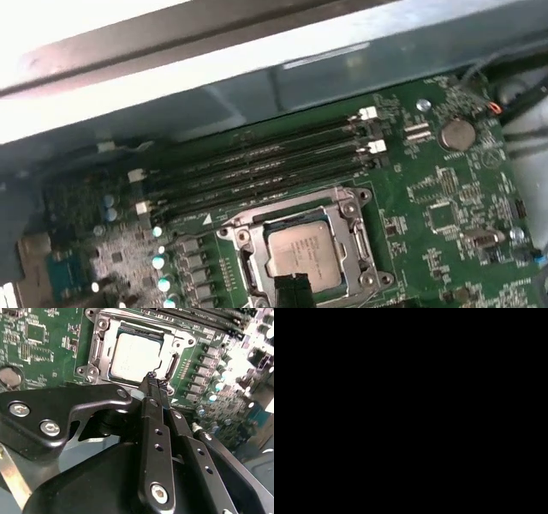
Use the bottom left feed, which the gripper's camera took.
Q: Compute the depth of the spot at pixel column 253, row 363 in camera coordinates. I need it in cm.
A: Approximately 21.0 centimeters.
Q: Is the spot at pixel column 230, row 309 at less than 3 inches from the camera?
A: No.
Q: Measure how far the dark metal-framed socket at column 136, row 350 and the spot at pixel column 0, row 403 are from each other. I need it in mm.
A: Approximately 141 millimeters.
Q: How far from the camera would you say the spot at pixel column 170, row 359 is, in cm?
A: Approximately 20.1 centimeters.
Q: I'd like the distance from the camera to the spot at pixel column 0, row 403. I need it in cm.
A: Approximately 7.0 centimeters.
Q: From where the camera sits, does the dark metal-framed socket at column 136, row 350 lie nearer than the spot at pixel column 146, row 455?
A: No.
